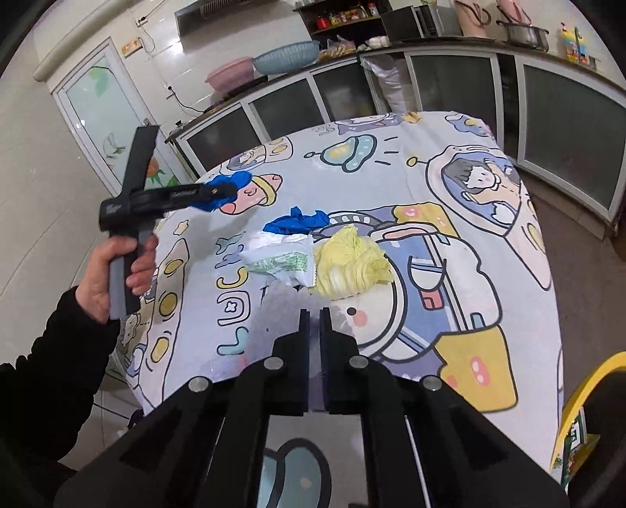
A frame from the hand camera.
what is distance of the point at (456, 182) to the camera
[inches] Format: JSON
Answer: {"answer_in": 12}
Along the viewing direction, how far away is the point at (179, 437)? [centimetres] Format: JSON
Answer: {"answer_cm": 4}
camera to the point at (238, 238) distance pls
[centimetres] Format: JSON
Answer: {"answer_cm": 39}
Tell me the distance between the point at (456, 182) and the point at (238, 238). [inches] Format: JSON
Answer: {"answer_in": 14}
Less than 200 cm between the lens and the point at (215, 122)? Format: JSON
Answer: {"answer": true}
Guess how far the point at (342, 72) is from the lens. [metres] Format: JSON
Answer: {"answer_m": 1.36}
